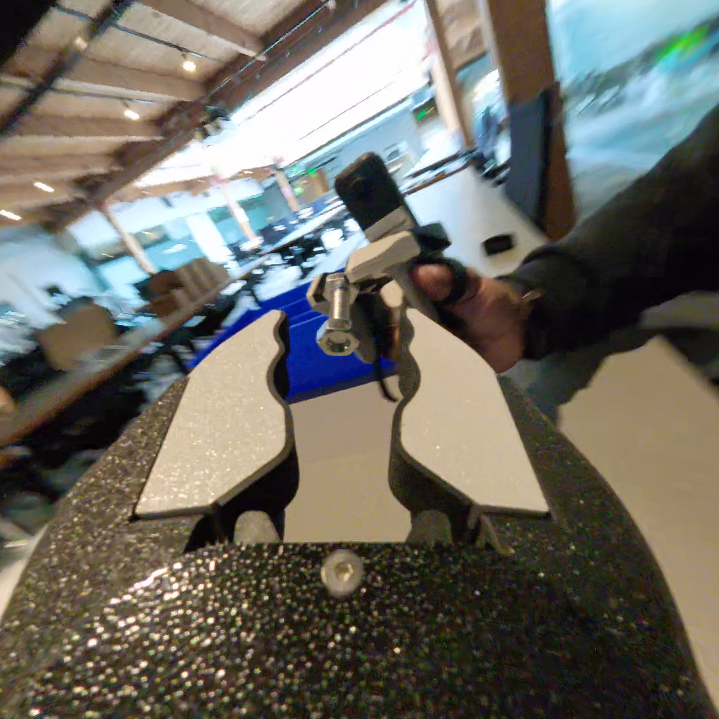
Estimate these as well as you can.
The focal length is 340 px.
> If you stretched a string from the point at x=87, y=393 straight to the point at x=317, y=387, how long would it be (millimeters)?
About 1649 millimeters.
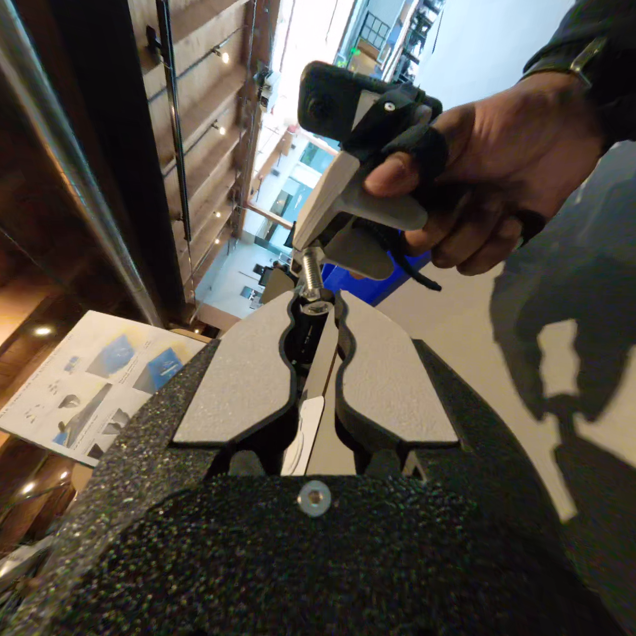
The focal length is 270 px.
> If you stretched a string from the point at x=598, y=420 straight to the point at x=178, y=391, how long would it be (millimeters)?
About 200 millimeters.
